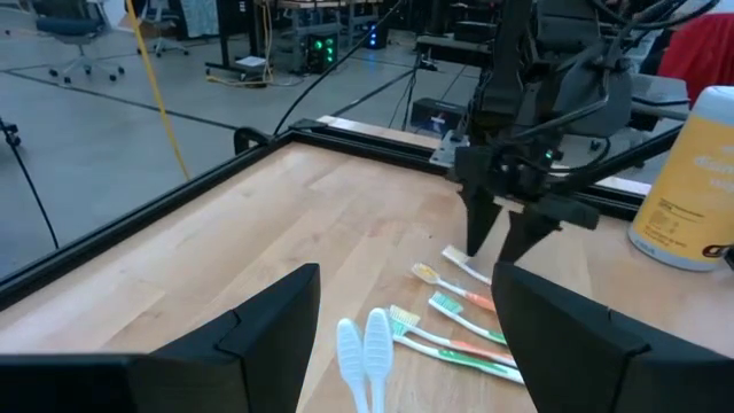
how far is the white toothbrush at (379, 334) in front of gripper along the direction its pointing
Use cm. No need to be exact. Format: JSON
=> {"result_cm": 4}
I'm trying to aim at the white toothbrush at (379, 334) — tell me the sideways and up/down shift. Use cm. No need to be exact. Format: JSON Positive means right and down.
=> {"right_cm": -1, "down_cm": 5}
